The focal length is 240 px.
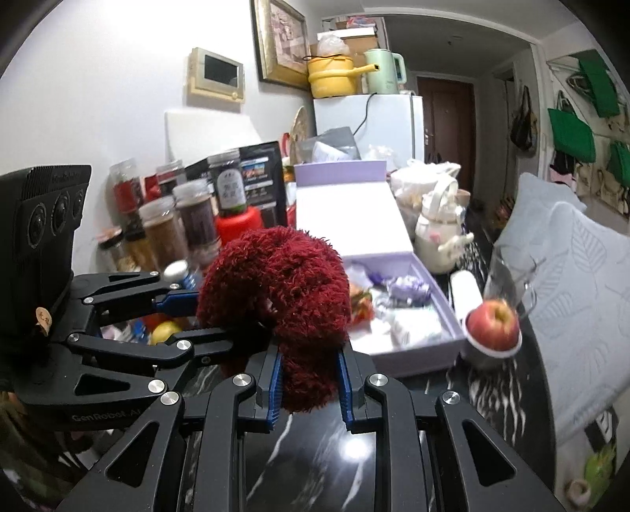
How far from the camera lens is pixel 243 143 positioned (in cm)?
64.1

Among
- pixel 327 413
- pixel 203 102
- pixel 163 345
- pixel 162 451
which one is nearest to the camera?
pixel 162 451

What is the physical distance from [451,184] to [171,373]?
1.578ft

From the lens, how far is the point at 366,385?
7.5cm

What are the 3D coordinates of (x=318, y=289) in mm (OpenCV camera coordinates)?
(3, 8, 96)

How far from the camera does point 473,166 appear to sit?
9.374 feet

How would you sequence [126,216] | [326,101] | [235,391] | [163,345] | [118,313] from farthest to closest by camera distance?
1. [326,101]
2. [126,216]
3. [118,313]
4. [163,345]
5. [235,391]

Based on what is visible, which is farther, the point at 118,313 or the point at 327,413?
the point at 327,413

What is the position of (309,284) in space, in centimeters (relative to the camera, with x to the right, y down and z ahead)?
(0.0, 0.6, 9.6)

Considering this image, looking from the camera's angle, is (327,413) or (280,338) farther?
(327,413)

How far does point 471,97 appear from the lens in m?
2.29

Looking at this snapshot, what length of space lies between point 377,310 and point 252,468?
292 mm

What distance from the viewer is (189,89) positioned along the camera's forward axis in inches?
16.92

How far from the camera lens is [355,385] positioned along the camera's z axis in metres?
0.07

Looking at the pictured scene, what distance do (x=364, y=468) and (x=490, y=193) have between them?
3.62 metres

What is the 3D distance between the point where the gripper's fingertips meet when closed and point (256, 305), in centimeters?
3.6

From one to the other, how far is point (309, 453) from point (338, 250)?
0.34 metres

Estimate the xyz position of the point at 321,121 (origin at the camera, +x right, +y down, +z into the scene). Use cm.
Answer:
(5.2, -69.0, 99.0)

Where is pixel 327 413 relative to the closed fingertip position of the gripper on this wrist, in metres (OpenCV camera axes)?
(0.019, 0.132, 0.119)

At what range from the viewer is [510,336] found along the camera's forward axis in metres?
0.21

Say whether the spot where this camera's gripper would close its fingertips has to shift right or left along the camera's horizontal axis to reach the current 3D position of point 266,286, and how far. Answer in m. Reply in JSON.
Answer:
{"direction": "left", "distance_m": 0.019}

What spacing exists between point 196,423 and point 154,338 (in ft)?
1.08

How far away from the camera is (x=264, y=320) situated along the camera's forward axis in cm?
11.8

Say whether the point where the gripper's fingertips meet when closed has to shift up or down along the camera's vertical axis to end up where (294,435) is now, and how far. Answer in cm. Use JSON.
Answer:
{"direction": "down", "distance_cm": 15.0}

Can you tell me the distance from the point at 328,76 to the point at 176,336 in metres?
1.14

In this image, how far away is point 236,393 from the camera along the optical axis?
0.07 m

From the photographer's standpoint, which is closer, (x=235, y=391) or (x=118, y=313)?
(x=235, y=391)
